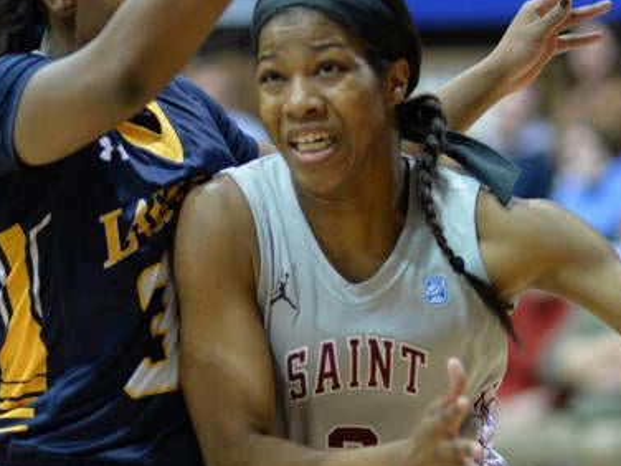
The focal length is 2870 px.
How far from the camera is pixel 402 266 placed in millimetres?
5396

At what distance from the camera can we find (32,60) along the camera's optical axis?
4926mm

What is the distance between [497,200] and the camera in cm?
550

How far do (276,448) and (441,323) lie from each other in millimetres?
559

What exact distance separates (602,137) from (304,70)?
9.74 metres

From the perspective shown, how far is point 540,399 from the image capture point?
12.2m

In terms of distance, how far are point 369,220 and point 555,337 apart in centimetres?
698

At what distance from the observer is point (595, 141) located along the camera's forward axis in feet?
47.4

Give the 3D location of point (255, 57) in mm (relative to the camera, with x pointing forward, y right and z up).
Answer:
(5315, -102, 326)

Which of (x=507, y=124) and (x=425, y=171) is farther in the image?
(x=507, y=124)

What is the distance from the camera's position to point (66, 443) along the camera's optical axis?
512cm

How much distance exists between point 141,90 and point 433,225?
1.04 metres

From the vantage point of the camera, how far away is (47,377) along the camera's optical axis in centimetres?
518

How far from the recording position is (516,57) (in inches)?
249

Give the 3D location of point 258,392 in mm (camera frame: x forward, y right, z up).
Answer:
(5064, -92, -281)

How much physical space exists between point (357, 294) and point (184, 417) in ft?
1.31

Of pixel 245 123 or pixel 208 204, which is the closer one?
pixel 208 204

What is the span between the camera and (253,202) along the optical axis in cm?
539

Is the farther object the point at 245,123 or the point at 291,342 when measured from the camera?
the point at 245,123

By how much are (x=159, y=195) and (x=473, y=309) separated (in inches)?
24.9

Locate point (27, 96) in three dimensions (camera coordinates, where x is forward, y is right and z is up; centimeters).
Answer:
(469, -46, 22)
